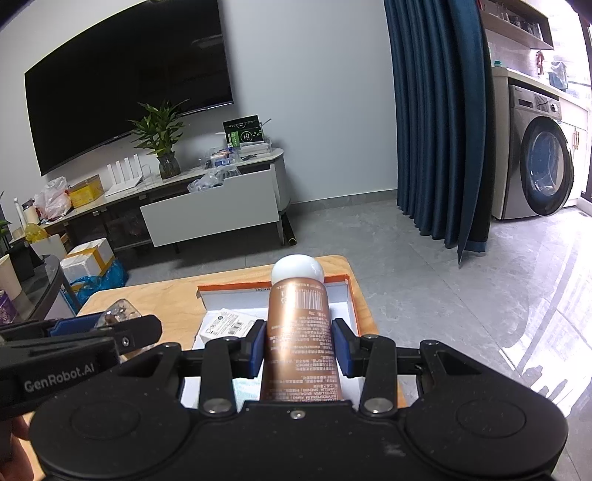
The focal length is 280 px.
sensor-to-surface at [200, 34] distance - 100.6cm.
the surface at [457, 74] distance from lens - 76.9cm.
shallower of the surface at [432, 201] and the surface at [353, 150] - The surface at [432, 201].
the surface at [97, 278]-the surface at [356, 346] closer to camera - The surface at [356, 346].
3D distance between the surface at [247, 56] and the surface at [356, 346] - 158.1cm.
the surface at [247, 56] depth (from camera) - 116.9cm.
